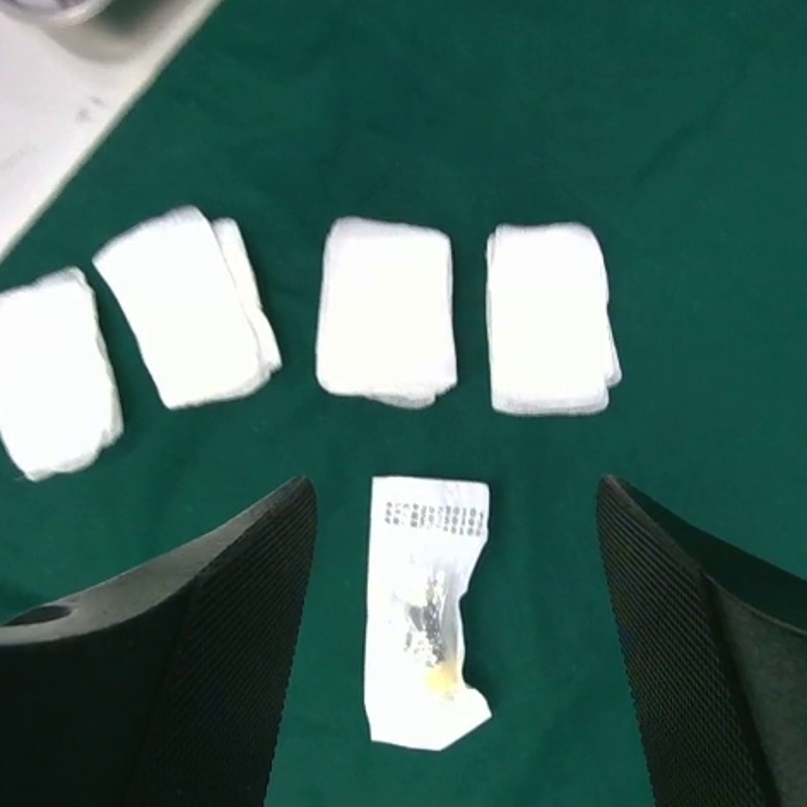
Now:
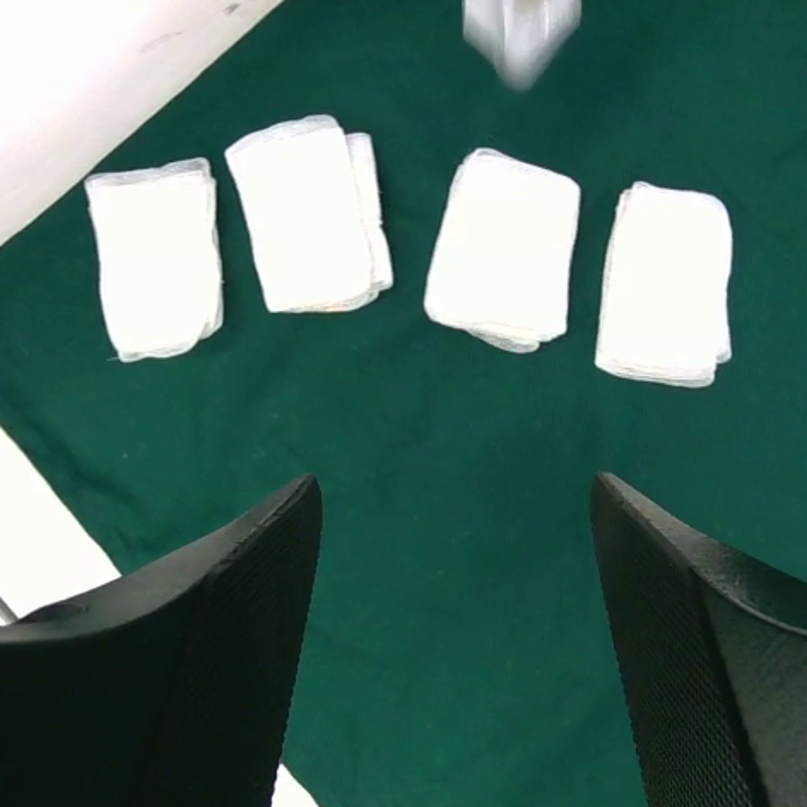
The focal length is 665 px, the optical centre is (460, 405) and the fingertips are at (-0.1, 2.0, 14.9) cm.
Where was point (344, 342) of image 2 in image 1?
[246, 426]
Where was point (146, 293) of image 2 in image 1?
[40, 411]
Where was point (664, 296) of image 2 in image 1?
[545, 331]
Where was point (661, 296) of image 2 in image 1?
[543, 332]
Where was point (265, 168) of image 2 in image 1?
[138, 267]
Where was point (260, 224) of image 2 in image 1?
[143, 325]
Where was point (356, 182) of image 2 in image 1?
[229, 267]
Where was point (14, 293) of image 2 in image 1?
out of view
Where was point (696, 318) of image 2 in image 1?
[582, 345]
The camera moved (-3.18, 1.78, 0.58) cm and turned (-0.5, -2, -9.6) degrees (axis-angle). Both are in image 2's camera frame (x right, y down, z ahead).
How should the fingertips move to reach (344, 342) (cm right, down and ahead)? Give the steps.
In image 1: (246, 426)
Lens distortion: small
Corrected for the turn = (246, 426) rotated by (0.5, 2, 9.6) degrees = (271, 386)
Shift in x = 271 - 344 = -73 px
Pixels from centre = 271 - 460 = -189 px
Depth = (focal length * move right - pixels from centre * move ahead) / shift = (665 * (-3.18) - (-189) * 0.58) / (-73) = (-2114.7 - (-109.62)) / (-73) = -2005.08 / (-73) = 27.5 cm
Right of the camera = (x - centre x) * depth / focal length = (344 - 460) * 27.5 / 665 = -4.8 cm
Down from the camera = (y - centre y) * depth / focal length = (342 - 405) * 27.5 / 665 = -2.6 cm
From the fingertips = (right, down, depth) - fingertips = (-4.8, -2.6, 27.5) - (-0.1, 2.0, 14.9) = (-4.7, -4.6, 12.6) cm
Would the fingertips close on that exact spot? no
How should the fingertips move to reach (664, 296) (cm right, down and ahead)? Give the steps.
In image 1: (545, 331)
Lens distortion: small
Corrected for the turn = (545, 331) rotated by (0.5, 2, 9.6) degrees = (580, 342)
Shift in x = 580 - 664 = -84 px
Pixels from centre = 580 - 460 = 120 px
Depth = (focal length * move right - pixels from centre * move ahead) / shift = (665 * (-3.18) - 120 * 0.58) / (-84) = (-2114.7 - 69.6) / (-84) = -2184.3 / (-84) = 26.0 cm
Right of the camera = (x - centre x) * depth / focal length = (664 - 460) * 26.0 / 665 = 8.0 cm
Down from the camera = (y - centre y) * depth / focal length = (296 - 405) * 26.0 / 665 = -4.3 cm
From the fingertips = (right, down, depth) - fingertips = (8.0, -4.3, 26.0) - (-0.1, 2.0, 14.9) = (8.1, -6.3, 11.1) cm
Would the fingertips close on that exact spot? no
